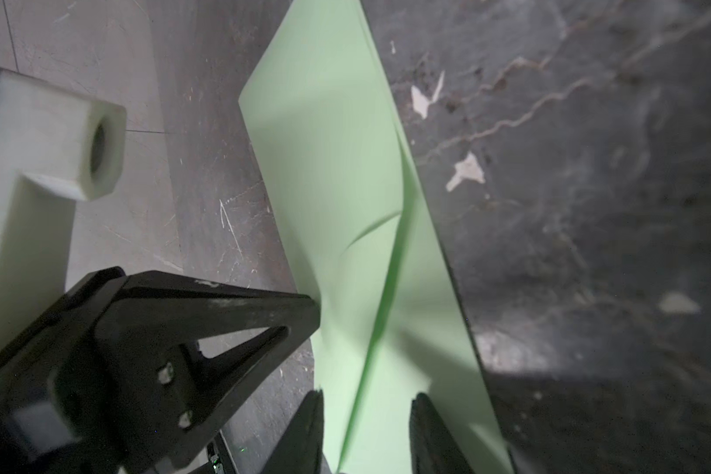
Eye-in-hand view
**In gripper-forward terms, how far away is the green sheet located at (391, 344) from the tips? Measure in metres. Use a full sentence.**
The along-axis distance from the fingertips to the green sheet located at (391, 344) works out to 0.018 metres.

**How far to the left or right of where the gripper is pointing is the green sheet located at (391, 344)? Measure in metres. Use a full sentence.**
The arm's lateral step to align the jaws with the green sheet located at (391, 344) is 0.010 metres to the right.

